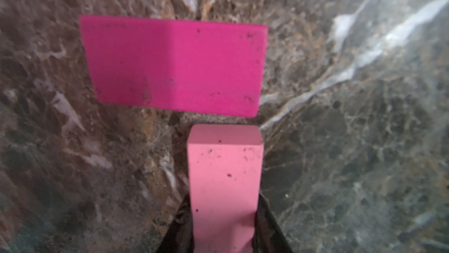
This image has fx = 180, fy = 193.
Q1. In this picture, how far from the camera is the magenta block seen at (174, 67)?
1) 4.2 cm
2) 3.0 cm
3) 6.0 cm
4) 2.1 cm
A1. 3)

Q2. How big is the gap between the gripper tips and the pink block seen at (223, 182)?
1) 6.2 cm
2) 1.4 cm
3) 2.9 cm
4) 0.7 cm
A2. 3)

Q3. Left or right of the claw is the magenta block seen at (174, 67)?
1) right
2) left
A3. 2)

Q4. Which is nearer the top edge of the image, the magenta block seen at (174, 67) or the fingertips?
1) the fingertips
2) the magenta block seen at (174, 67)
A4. 2)

